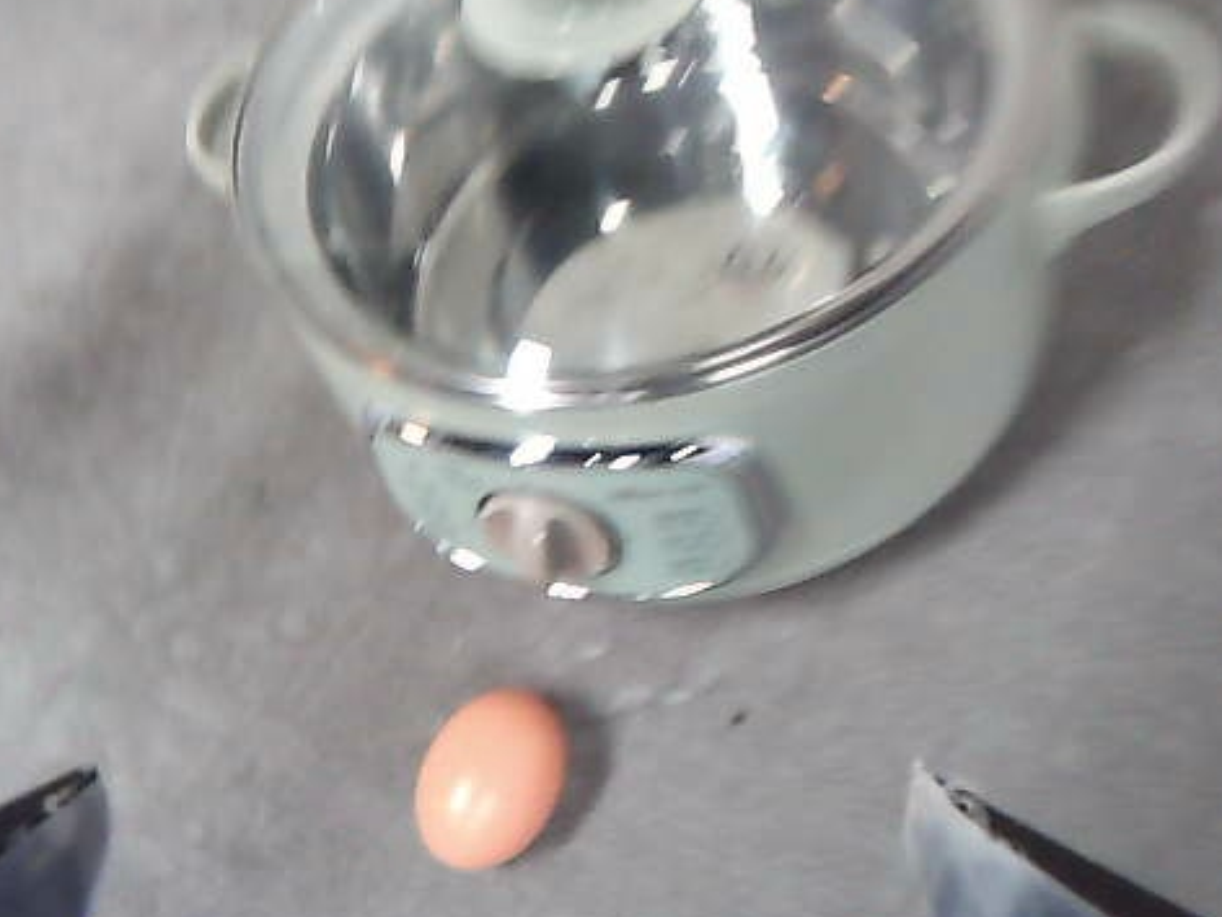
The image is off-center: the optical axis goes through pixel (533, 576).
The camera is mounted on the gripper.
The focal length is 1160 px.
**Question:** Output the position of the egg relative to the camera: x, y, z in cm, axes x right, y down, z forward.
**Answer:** (-1.2, 5.8, 35.1)

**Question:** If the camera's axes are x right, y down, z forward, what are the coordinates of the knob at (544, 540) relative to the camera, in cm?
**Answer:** (0.3, -1.0, 31.6)

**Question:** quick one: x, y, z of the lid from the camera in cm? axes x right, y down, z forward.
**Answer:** (0.2, -14.9, 44.0)

